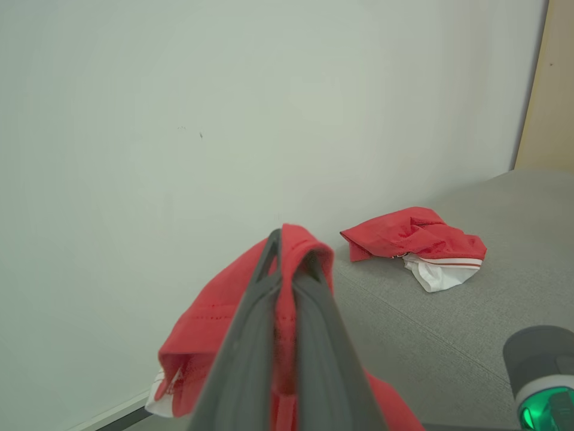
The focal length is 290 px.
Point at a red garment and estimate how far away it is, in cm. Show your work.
Pixel: (409, 231)
Edges: (341, 232), (478, 237)
Apparent size = √((478 - 341)² + (237 - 232)²) = 137 px
Physical size ≈ 24.8 cm
Depth = focal length · physical size / apparent size = 290 · 24.8 / 137 = 52.5 cm
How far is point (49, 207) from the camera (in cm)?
42.6
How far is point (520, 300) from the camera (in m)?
0.431
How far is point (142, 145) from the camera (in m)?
0.473
